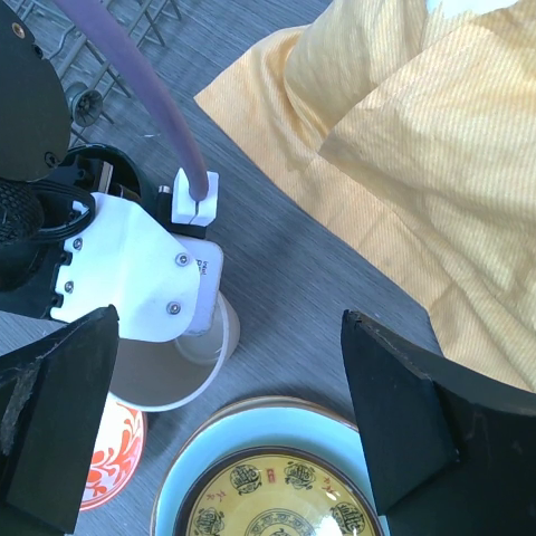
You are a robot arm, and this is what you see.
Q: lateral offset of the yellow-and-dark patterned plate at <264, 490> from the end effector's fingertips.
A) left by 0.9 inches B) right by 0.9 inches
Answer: B) right by 0.9 inches
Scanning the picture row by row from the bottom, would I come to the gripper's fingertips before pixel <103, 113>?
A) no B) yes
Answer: B) yes
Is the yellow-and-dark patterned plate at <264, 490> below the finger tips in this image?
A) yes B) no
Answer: A) yes
